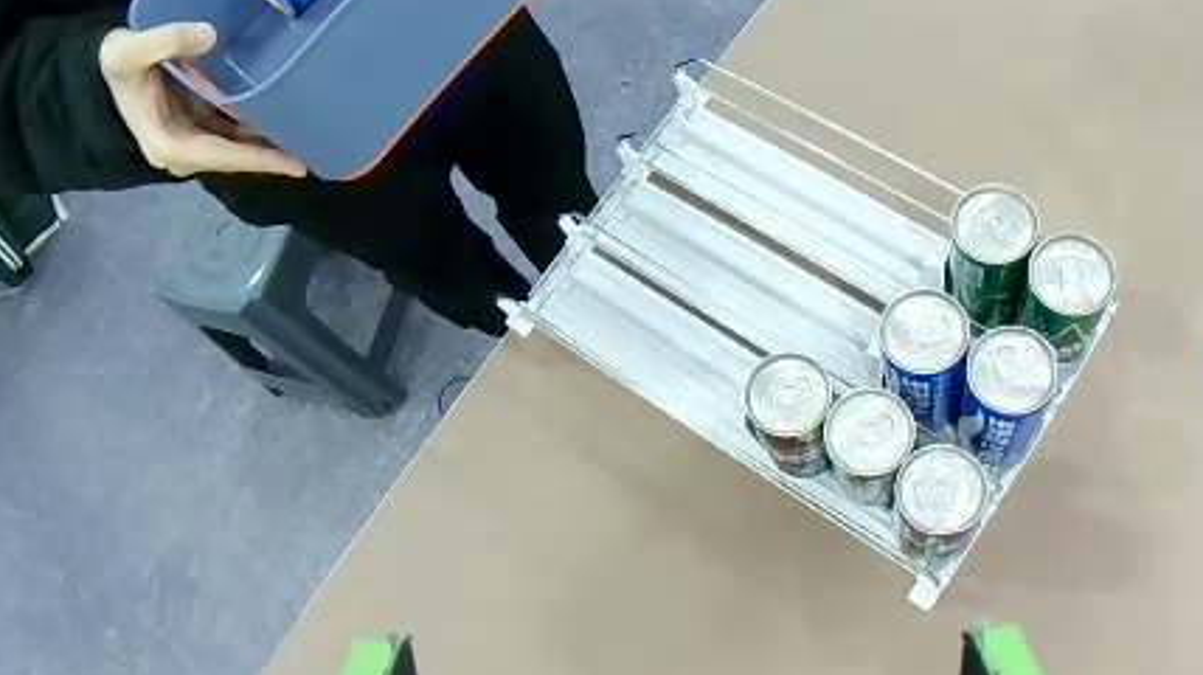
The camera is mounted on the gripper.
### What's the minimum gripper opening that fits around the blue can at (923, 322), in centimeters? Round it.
4 centimeters

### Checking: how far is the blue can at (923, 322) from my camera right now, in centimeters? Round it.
56 centimeters

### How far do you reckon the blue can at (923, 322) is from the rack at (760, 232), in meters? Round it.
0.22 meters

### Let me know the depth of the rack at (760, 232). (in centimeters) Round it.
75 centimeters

